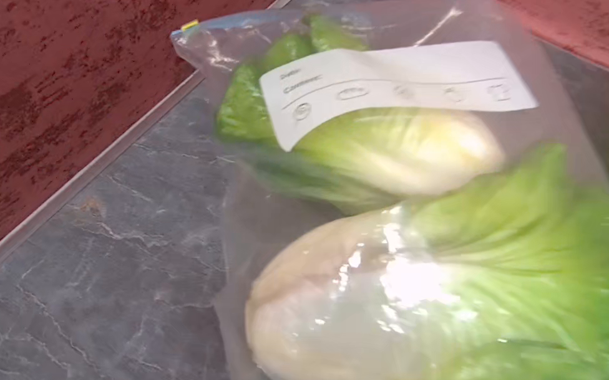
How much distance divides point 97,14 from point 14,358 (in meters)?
0.22

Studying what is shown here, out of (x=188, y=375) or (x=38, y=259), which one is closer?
(x=188, y=375)

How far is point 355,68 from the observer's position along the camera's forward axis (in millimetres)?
225

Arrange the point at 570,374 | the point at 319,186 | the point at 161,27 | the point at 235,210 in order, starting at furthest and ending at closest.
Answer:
the point at 161,27
the point at 235,210
the point at 319,186
the point at 570,374

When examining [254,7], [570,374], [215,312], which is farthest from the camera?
[254,7]

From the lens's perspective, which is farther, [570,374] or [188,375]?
[188,375]

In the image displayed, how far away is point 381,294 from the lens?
0.17m

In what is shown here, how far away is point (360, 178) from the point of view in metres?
0.21

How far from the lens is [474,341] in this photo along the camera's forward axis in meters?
0.17

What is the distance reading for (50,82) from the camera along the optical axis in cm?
29.3

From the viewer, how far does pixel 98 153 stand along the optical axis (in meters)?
0.36

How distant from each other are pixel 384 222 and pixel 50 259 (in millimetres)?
206

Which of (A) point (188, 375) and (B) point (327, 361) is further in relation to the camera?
(A) point (188, 375)

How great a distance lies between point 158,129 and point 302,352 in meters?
0.21

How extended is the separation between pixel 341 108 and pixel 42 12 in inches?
7.87

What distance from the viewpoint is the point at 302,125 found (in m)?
0.21

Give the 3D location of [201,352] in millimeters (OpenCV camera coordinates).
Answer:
(-60, 89, 237)

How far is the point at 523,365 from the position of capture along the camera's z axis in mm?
172

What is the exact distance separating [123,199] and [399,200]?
7.41 inches

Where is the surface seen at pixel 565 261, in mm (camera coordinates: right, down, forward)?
(112, 29, 181)

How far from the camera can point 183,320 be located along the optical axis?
0.24 metres

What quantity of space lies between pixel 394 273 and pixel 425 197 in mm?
45

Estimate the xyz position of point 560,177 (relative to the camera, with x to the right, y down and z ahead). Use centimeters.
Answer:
(11.9, -0.5, 19.9)
